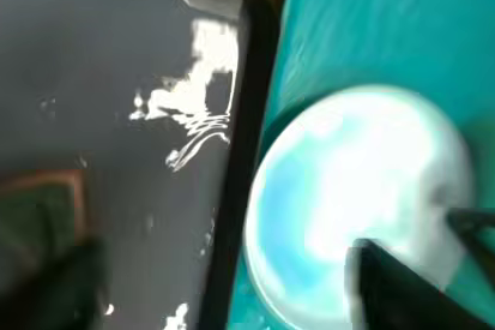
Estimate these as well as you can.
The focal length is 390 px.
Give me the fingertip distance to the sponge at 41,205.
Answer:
approx. 15.8 centimeters
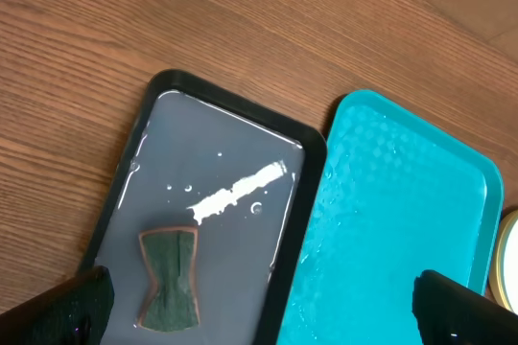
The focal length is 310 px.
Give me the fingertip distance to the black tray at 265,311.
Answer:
approx. 25.1 centimeters
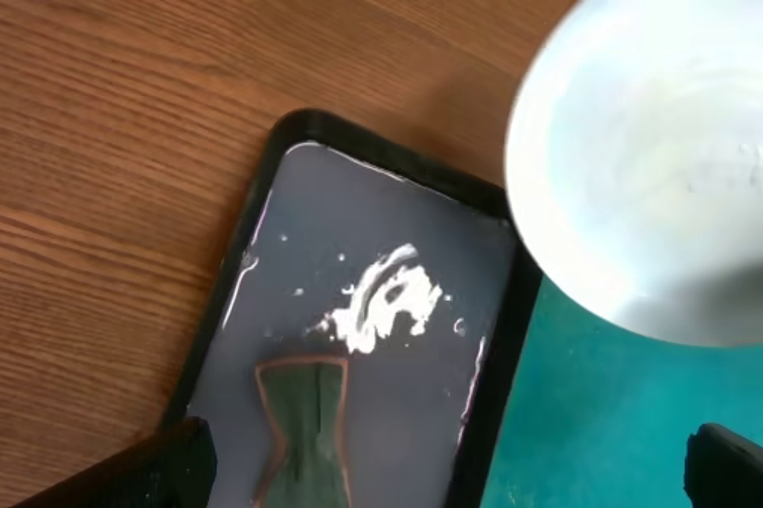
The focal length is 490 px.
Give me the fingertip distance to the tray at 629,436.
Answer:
approx. 33.1 centimeters
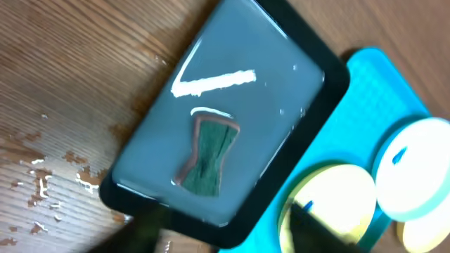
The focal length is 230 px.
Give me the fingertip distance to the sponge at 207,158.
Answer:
approx. 16.6 centimeters
